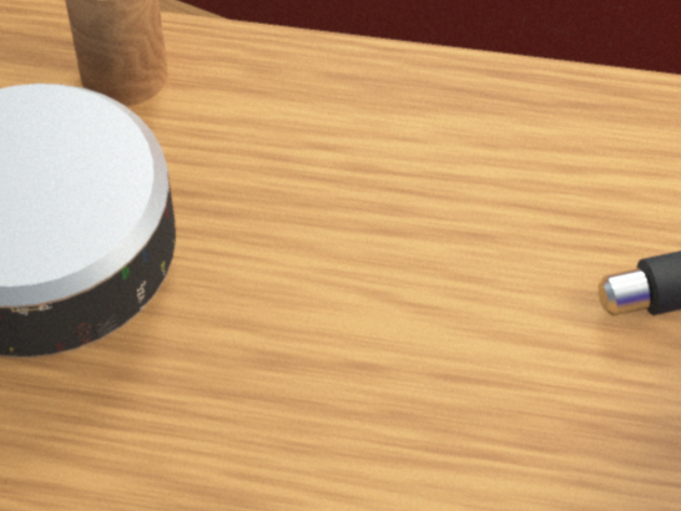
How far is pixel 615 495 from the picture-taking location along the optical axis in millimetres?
449

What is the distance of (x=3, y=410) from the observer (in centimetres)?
46.6

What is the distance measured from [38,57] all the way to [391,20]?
0.946 metres

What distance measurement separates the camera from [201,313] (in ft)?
1.595

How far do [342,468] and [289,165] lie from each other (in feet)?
0.369

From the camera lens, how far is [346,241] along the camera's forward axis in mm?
502

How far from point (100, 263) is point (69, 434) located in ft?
0.166

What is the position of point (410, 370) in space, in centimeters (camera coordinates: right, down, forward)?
(2.1, 3.4, 47.4)

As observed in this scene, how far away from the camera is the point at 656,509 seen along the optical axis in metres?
0.447

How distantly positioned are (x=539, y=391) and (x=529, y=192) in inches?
2.93

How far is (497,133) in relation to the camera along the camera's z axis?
0.528 meters

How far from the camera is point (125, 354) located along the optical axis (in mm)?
478

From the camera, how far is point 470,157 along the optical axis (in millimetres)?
522

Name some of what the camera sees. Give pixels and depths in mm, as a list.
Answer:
- plug (667,283): 472 mm
- can (31,219): 464 mm
- cylinder (115,18): 503 mm

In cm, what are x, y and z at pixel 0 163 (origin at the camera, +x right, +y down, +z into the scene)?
(-10.2, -2.7, 47.6)
